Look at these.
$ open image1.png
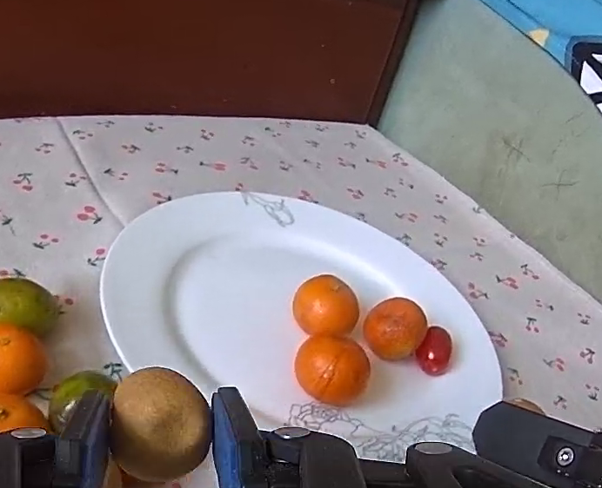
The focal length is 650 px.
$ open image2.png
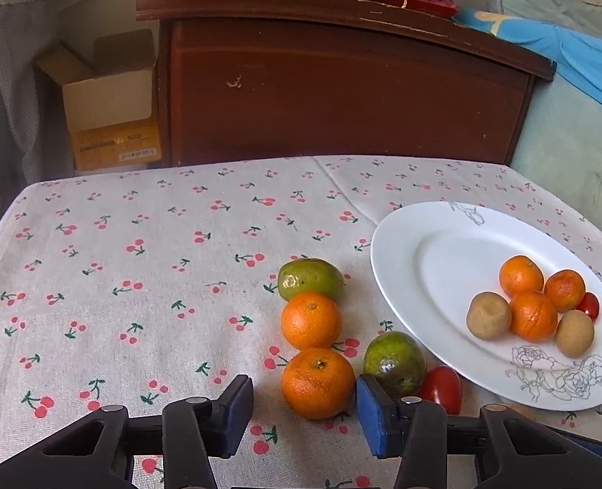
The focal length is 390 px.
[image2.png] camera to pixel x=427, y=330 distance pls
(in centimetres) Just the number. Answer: 19.0
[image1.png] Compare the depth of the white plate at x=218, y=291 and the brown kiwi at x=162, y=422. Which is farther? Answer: white plate
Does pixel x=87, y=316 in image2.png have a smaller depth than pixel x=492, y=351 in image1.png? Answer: yep
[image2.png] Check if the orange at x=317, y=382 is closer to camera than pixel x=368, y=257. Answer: yep
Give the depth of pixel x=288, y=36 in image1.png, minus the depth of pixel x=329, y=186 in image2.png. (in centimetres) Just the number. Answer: 16.7
